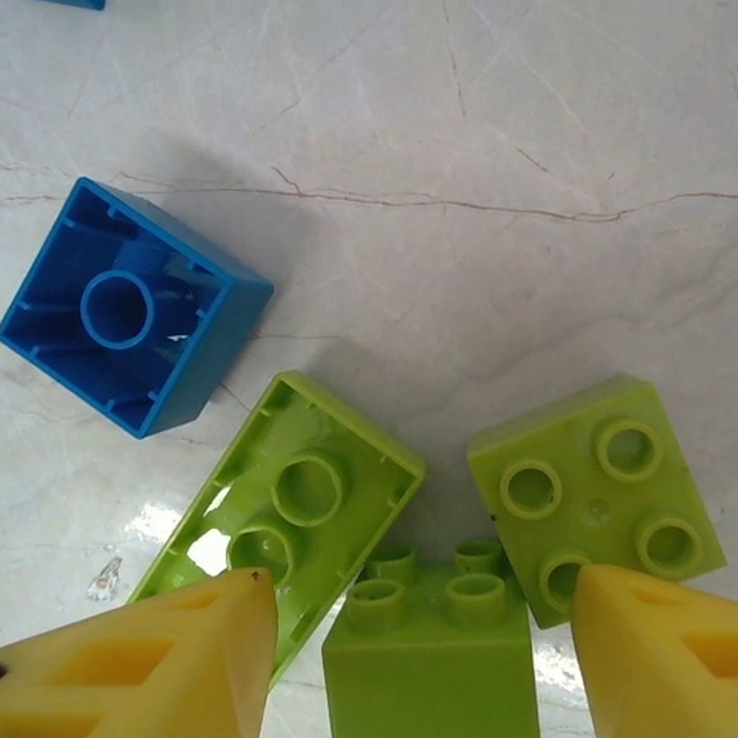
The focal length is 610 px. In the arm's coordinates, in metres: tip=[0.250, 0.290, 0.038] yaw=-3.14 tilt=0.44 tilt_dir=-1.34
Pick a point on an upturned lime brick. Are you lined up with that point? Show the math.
Upturned lime brick: at (291, 515)
Where the gripper would land: (424, 596)
Gap right in the image ≈ -0.025 m
Gap up in the image ≈ 0.009 m
Image right, in the arm's axes = (cos(yaw), sin(yaw)) = (cos(-3.14), sin(-3.14)) = (-1.000, -0.002)
Image up, in the arm's axes = (-sin(yaw), cos(yaw)) = (0.002, -1.000)
Move = gap right × image right + gap up × image up = -0.025 × (-1.000, -0.002) + 0.009 × (0.002, -1.000) = (0.025, -0.009) m
Goal = tip + move = (0.250, 0.290) + (0.025, -0.009) = (0.275, 0.281) m
Length of the move = √(0.025² + (-0.009)²) = 0.027 m
Lined up (within 0.02 m)? 0.027 ≥ 0.02, so no
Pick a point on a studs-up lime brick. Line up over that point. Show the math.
Studs-up lime brick: at (598, 495)
Where the gripper would land: (424, 596)
Gap right in the image ≈ 0.028 m
Gap up in the image ≈ 0.015 m
Image right, in the arm's axes = (cos(yaw), sin(yaw)) = (cos(-3.14), sin(-3.14)) = (-1.000, -0.002)
Image up, in the arm's axes = (-sin(yaw), cos(yaw)) = (0.002, -1.000)
Move = gap right × image right + gap up × image up = 0.028 × (-1.000, -0.002) + 0.015 × (0.002, -1.000) = (-0.028, -0.015) m
Goal = tip + move = (0.250, 0.290) + (-0.028, -0.015) = (0.222, 0.275) m
Length of the move = √((-0.028)² + (-0.015)²) = 0.032 m
Lined up before the move (within 0.02 m)? 0.032 ≥ 0.02, so no
